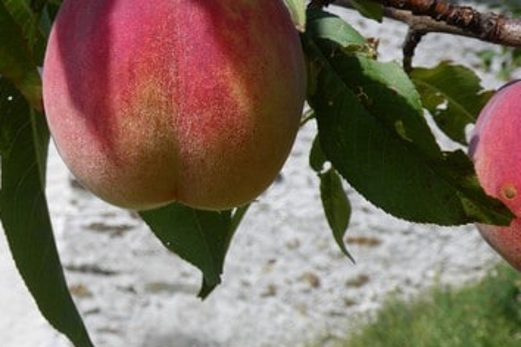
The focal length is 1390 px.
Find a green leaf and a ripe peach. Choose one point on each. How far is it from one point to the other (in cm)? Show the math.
Green leaf: pixel (386, 134), depth ~ 40.6 cm
Ripe peach: pixel (172, 80), depth ~ 37.2 cm
Gap in the image plane ~ 6.4 cm
Depth gap = 40.6 - 37.2 = 3.4 cm
Total distance = sqrt(gap in the image plane**2 + depth gap**2) = sqrt(6.4**2 + 3.4**2) = 7.2 cm
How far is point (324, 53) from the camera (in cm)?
41.6
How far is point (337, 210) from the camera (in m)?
0.524
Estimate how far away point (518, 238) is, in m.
0.476
